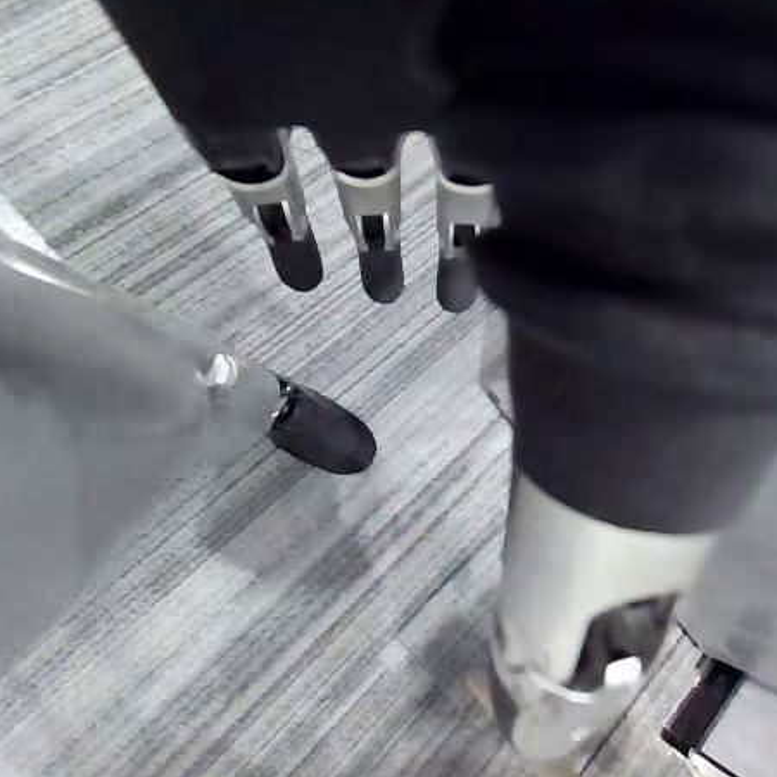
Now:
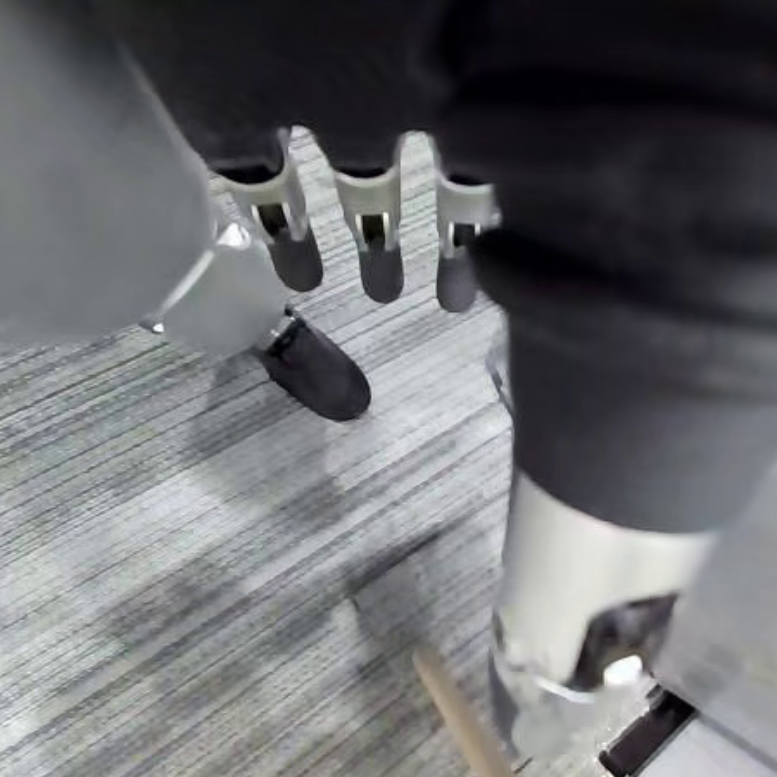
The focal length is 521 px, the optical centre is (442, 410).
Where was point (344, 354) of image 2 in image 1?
[343, 410]
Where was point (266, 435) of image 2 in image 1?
[285, 502]
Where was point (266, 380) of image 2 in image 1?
[274, 449]
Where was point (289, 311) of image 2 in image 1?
[284, 383]
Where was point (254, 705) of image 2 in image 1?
[326, 759]
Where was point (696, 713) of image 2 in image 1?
[746, 677]
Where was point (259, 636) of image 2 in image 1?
[318, 693]
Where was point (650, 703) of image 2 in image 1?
[700, 673]
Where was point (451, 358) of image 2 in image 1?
[445, 387]
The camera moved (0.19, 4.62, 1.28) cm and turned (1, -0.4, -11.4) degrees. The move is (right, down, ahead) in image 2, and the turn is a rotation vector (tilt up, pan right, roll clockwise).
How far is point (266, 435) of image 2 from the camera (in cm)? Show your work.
In image 1: (285, 502)
Lens distortion: small
Without the rotation = (285, 502) rotated by (-1, 0.4, 11.4) degrees = (273, 479)
Shift in y = 479 - 435 = 44 px
Pixels from centre = 479 - 410 = 69 px
Depth = (focal length * move down - pixels from centre * move ahead) / shift = (521 * 4.62 - 69 * 1.28) / 44 = (2407.02 - 88.32) / 44 = 2318.7 / 44 = 52.7 cm
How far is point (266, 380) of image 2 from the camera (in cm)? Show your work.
In image 1: (274, 449)
Lens distortion: small
Without the rotation = (274, 449) rotated by (-1, 0.4, 11.4) degrees = (273, 424)
Shift in y = 424 - 380 = 44 px
Pixels from centre = 424 - 410 = 14 px
Depth = (focal length * move down - pixels from centre * move ahead) / shift = (521 * 4.62 - 14 * 1.28) / 44 = (2407.02 - 17.92) / 44 = 2389.1 / 44 = 54.3 cm
